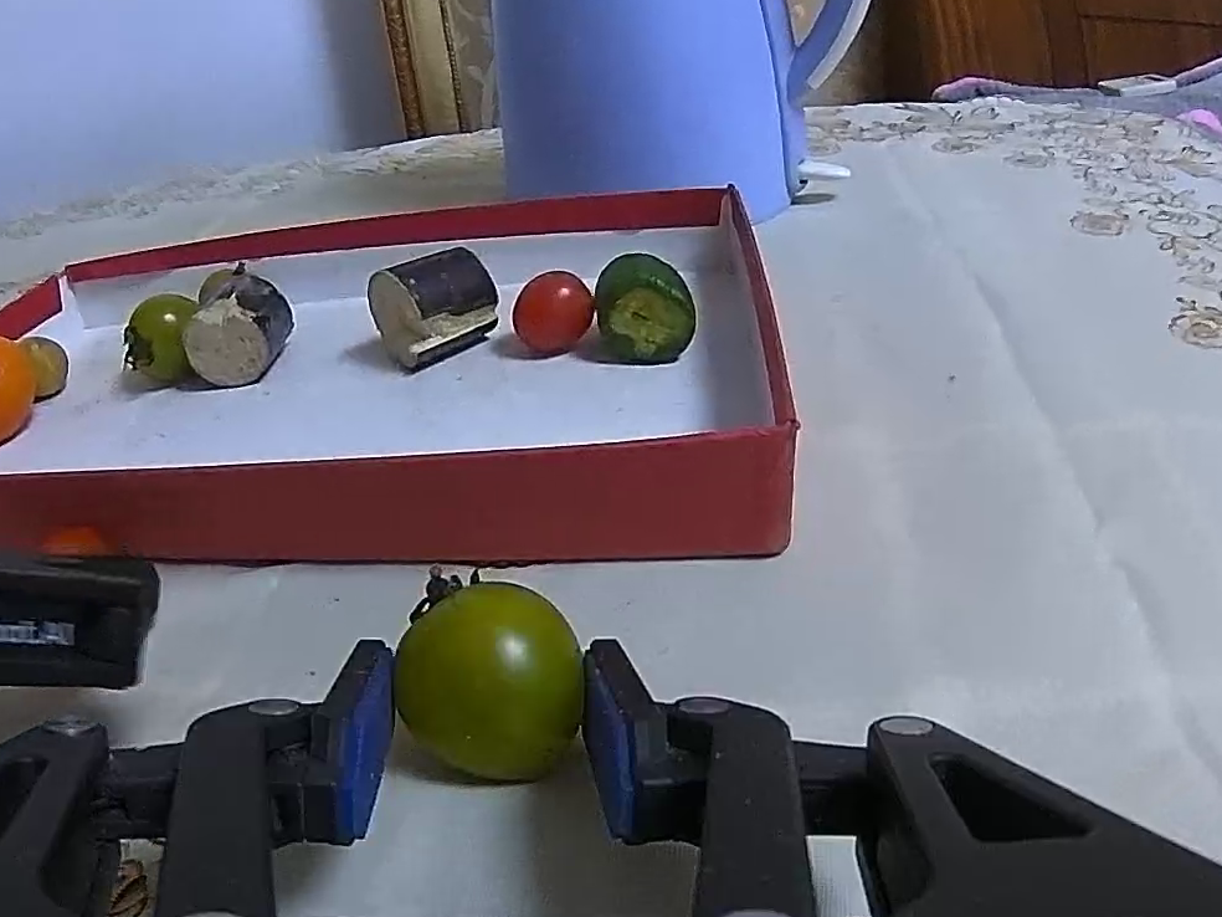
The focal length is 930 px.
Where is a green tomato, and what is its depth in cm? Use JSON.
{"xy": [484, 670], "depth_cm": 13.4}
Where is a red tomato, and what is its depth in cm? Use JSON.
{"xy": [554, 311], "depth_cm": 30.4}
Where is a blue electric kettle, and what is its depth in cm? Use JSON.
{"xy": [651, 65], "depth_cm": 38.6}
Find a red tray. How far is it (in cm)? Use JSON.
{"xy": [630, 469], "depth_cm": 19.9}
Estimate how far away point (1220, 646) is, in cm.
14.7
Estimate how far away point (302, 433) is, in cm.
29.4
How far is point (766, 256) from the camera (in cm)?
37.4
